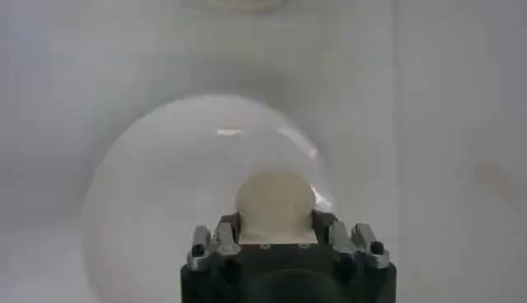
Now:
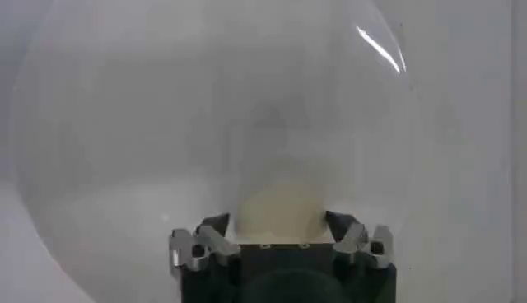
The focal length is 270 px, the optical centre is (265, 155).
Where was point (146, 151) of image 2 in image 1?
[176, 220]
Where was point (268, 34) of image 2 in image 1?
[260, 147]
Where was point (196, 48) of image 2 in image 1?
[214, 155]
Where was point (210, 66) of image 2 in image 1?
[222, 167]
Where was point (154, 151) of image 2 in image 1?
[181, 220]
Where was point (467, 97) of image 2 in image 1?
[388, 185]
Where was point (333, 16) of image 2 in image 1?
[301, 136]
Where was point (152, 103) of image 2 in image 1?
[183, 189]
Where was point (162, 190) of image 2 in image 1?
[184, 246]
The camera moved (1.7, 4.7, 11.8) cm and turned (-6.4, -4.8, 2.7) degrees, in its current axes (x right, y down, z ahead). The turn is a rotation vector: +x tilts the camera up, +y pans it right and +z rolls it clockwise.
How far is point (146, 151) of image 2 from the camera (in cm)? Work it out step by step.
In image 1: (176, 220)
Lens distortion: small
Without the rotation = (176, 220) rotated by (6.4, 4.8, -2.7) degrees = (204, 191)
Parallax in x = 204 - 146 = 58 px
Pixels from centre = 204 - 265 = -61 px
Depth = (focal length * move right - pixels from centre * move ahead) / parallax = (270 * 1.7 - (-61) * 11.8) / 58 = (459 - (-719.8)) / 58 = 1178.8 / 58 = 20.3 cm
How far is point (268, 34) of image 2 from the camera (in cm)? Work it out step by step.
In image 1: (260, 147)
Lens distortion: small
Without the rotation = (260, 147) rotated by (6.4, 4.8, -2.7) degrees = (282, 116)
Parallax in y = 116 - 34 = 82 px
Pixels from centre = 116 - 155 = -39 px
Depth = (focal length * move down - pixels from centre * move ahead) / parallax = (270 * 4.7 - (-39) * 11.8) / 82 = (1269 - (-460.2)) / 82 = 1729.2 / 82 = 21.1 cm
